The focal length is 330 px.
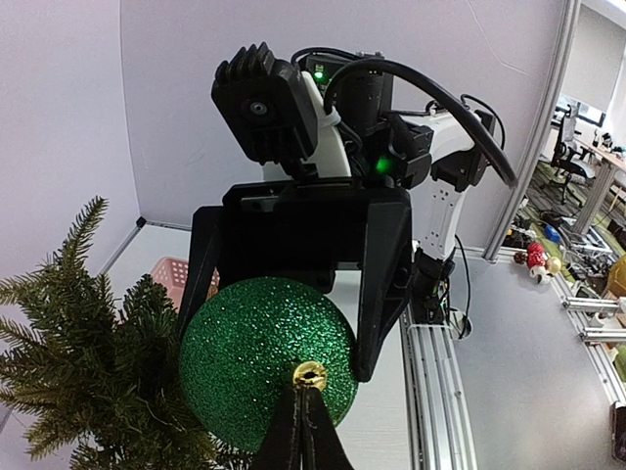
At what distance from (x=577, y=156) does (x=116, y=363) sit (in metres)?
5.062

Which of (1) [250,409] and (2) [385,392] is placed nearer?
(1) [250,409]

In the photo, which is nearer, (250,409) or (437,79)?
(250,409)

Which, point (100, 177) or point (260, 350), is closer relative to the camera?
point (260, 350)

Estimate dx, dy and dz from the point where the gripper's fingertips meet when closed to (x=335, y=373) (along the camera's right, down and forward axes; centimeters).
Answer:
(1.1, -0.3, 1.5)

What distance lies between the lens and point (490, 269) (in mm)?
852

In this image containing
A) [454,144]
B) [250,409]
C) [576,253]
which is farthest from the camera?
[576,253]

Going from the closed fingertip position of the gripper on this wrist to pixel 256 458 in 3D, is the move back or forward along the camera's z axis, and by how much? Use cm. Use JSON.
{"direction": "back", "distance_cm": 3.5}

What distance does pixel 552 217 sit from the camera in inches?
115.13

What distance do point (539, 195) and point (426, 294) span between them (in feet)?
12.340

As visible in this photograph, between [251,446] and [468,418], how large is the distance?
0.563 metres

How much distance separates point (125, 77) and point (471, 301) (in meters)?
1.027

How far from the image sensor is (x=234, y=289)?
120 mm

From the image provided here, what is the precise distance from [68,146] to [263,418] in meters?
0.704

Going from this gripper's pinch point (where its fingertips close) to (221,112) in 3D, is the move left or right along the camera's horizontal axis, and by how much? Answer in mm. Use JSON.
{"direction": "left", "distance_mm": 35}

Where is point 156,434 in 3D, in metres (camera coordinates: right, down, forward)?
(-0.109, 0.151, 0.198)

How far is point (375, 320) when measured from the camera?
12.3 centimetres

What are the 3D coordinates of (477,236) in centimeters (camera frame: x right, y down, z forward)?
(50.3, 2.0, 87.6)

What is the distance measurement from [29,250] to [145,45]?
52.0cm

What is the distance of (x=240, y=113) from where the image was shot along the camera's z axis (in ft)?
0.438

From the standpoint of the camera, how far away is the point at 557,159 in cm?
344.6

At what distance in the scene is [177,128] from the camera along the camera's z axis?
0.765 m

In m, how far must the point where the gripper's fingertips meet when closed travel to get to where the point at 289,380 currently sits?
0.008

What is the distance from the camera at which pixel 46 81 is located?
448 mm

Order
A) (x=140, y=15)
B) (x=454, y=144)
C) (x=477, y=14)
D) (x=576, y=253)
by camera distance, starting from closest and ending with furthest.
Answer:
1. (x=454, y=144)
2. (x=477, y=14)
3. (x=140, y=15)
4. (x=576, y=253)

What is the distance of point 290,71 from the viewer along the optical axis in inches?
4.66

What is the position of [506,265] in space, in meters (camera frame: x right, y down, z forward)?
(0.606, 0.108, 0.870)
